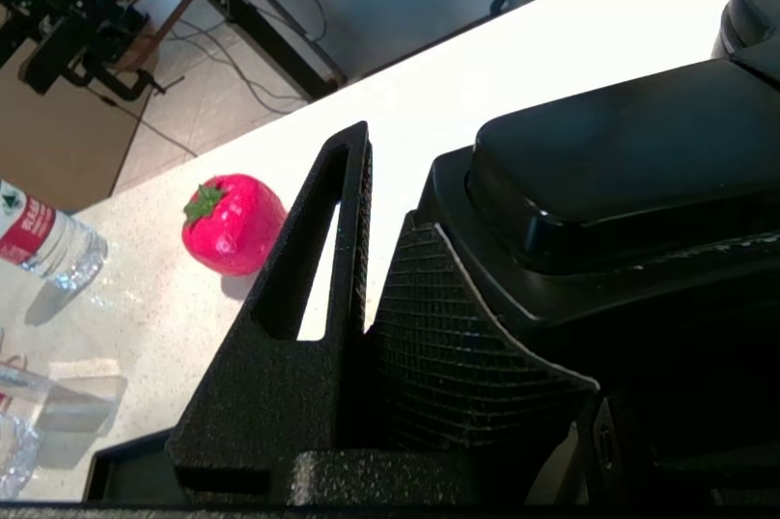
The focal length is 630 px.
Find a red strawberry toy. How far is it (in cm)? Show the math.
Pixel: (230, 224)
Edge pixels: (205, 266), (258, 179)
Apparent span = sqrt((258 - 205)^2 + (266 - 179)^2) = 102 px
Physical span ≈ 7.4 cm
Depth = focal length * physical span / apparent span = 630 * 7.4 / 102 = 45.7 cm
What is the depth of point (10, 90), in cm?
246.6
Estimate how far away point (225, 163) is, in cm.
59.9
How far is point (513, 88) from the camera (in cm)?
44.3
